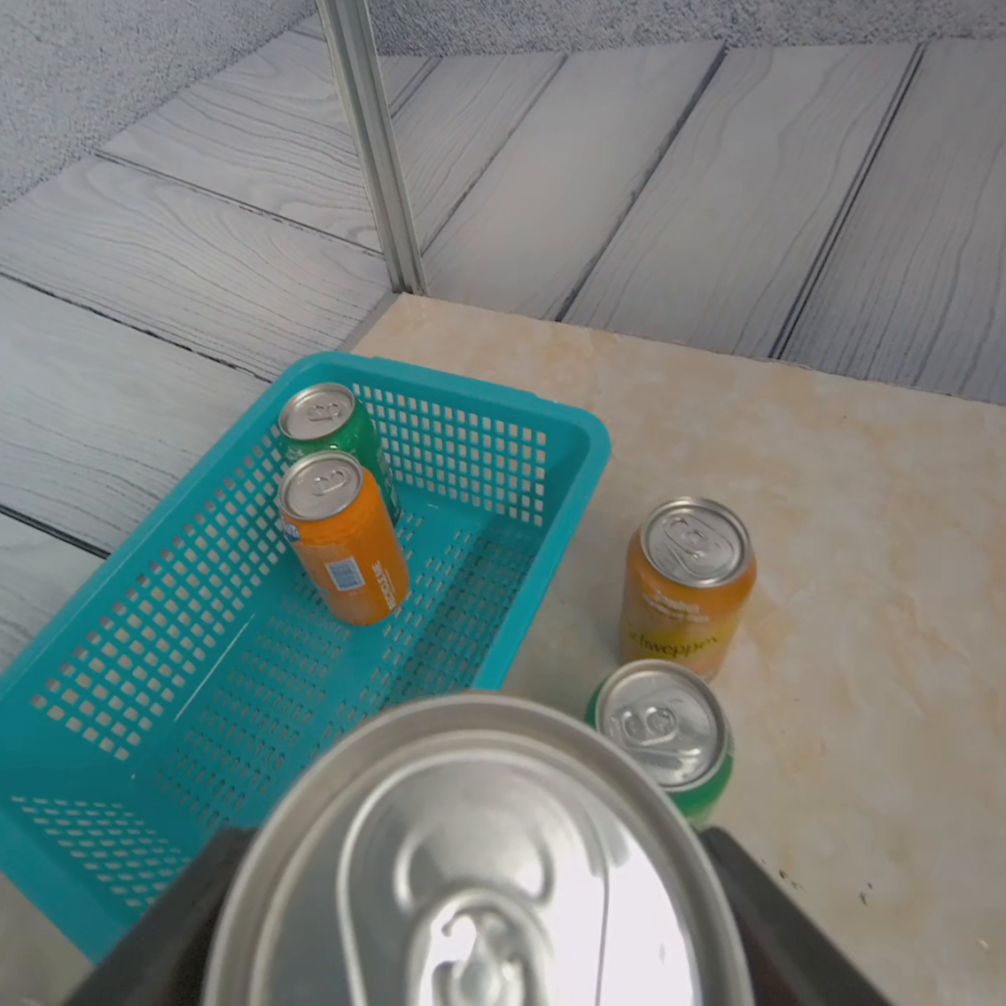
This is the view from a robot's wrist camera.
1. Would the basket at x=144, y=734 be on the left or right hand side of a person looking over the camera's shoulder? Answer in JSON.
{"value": "left"}
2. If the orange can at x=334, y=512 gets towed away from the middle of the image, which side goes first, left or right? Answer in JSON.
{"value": "left"}
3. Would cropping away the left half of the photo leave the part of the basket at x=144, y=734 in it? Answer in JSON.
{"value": "no"}
